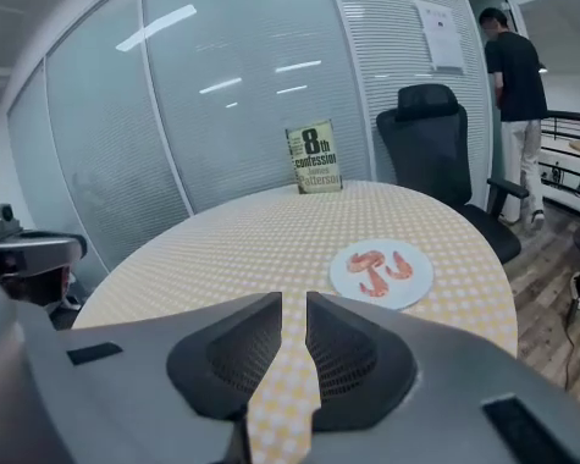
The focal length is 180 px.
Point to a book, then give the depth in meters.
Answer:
(314, 158), 0.607 meters

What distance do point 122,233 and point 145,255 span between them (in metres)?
0.90

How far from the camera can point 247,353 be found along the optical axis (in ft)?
0.24

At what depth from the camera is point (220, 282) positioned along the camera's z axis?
0.35 meters

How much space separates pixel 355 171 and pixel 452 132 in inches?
22.57

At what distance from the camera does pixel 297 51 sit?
2.156 feet

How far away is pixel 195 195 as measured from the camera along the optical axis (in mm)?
989

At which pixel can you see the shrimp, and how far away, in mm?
(376, 290), 243 mm

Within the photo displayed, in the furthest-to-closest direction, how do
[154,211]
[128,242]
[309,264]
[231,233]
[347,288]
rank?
[128,242]
[154,211]
[231,233]
[309,264]
[347,288]

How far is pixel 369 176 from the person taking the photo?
3.210 ft

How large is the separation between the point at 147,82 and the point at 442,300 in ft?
4.59

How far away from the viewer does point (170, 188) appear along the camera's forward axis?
95.8cm

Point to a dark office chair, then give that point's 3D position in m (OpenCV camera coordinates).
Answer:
[436, 150], at (0.753, -0.390, 0.735)

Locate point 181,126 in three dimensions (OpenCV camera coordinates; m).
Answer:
(-0.586, -0.542, 0.803)

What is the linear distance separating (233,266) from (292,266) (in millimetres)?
131

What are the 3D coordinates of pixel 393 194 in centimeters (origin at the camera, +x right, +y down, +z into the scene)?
(30.9, -10.4, 49.8)

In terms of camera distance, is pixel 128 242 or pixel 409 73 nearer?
pixel 409 73

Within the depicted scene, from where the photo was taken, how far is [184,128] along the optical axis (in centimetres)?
81.0

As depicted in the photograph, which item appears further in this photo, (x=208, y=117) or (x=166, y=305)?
(x=208, y=117)

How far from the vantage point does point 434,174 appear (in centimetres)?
78.2
